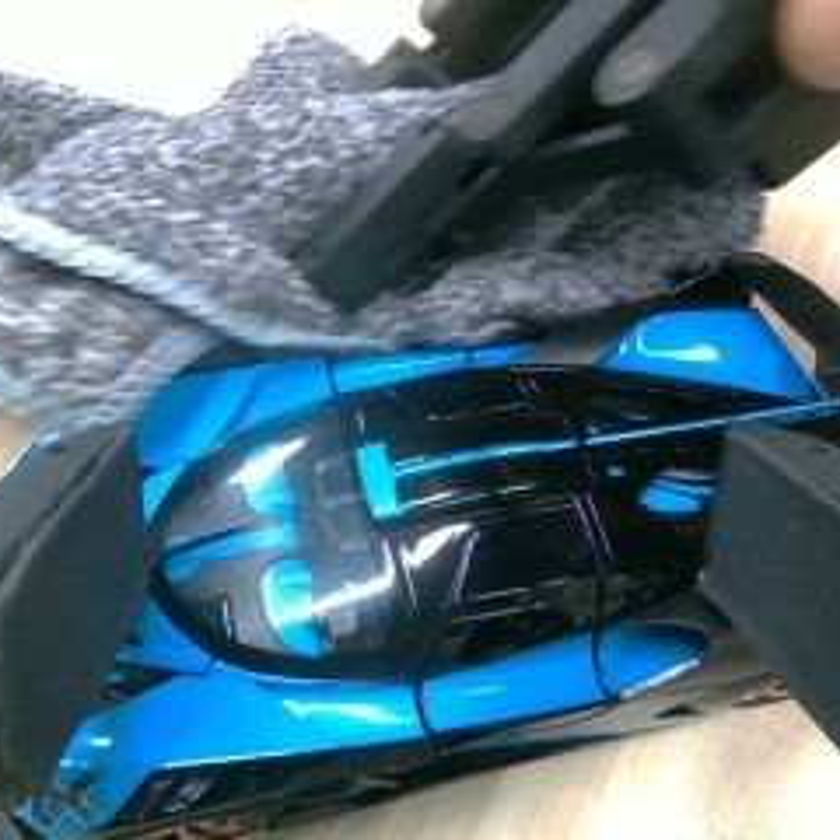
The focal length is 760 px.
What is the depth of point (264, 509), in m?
0.105
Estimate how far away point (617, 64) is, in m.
0.092
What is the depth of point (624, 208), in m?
0.123
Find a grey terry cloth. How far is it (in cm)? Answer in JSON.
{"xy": [78, 222], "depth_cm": 10.9}
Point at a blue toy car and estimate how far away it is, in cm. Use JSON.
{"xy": [421, 621], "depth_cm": 9.5}
